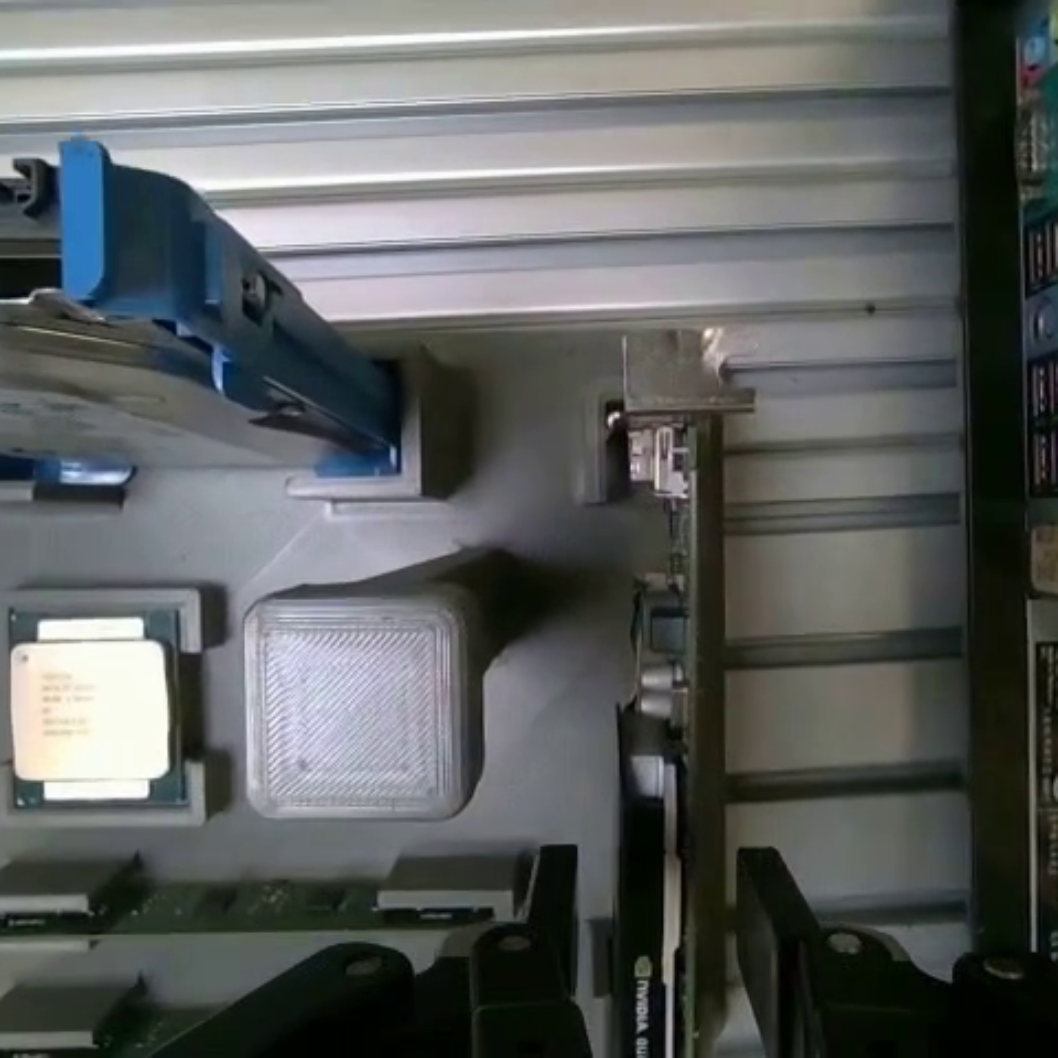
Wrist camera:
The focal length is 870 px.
[INFO] the ridged grey block grip opening: 3cm
[INFO] true distance the ridged grey block @ (360, 702) to the processor chip @ (91, 702): 16cm
[INFO] viewer distance to the processor chip: 23cm
[INFO] far object the grey parts tray vs the ridged grey block: The grey parts tray
